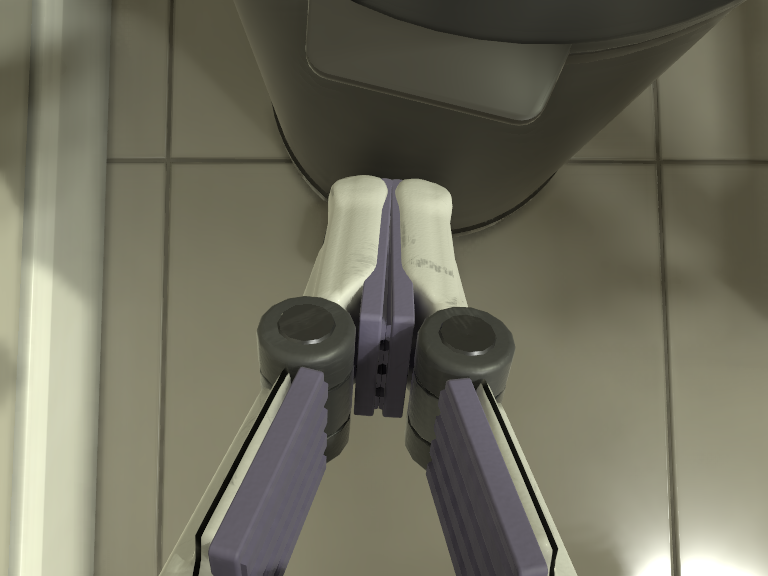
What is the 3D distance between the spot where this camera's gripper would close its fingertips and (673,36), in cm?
13.6

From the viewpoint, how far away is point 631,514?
1.749 feet

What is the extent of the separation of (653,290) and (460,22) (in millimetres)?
418

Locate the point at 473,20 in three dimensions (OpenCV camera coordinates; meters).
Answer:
(0.025, -0.075, 0.189)

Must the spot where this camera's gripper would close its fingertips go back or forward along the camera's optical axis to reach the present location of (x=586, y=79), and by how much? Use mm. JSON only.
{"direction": "forward", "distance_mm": 97}

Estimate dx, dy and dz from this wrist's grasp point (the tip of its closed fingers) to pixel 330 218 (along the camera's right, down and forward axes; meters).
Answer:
(-0.011, -0.008, -0.008)

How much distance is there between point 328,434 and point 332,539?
45.2cm

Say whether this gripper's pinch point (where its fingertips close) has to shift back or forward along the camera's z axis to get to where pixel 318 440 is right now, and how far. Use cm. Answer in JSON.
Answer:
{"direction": "back", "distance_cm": 3.8}

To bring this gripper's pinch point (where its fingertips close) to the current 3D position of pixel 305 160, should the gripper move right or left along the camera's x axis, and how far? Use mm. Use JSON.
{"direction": "left", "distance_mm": 56}

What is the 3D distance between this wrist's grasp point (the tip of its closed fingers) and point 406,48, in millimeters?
84

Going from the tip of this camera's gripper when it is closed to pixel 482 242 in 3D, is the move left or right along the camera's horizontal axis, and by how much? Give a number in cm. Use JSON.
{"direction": "right", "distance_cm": 8.0}

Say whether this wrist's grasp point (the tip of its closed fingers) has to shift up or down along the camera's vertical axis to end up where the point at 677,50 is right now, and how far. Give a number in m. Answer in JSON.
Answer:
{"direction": "up", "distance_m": 0.081}

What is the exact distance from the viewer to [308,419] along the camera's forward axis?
0.091 meters

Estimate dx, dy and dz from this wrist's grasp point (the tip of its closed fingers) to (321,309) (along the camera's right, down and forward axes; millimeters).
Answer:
(-10, 8, -33)

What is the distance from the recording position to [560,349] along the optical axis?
0.543 m

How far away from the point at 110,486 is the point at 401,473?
0.742 ft

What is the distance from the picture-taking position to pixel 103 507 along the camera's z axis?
522 millimetres

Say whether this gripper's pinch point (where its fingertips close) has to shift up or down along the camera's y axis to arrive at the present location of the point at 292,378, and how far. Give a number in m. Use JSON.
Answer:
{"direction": "down", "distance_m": 0.018}

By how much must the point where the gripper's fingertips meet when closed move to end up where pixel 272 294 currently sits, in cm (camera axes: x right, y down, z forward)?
(-9.0, 1.0, 40.4)

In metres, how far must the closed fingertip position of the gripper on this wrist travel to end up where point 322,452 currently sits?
0.046
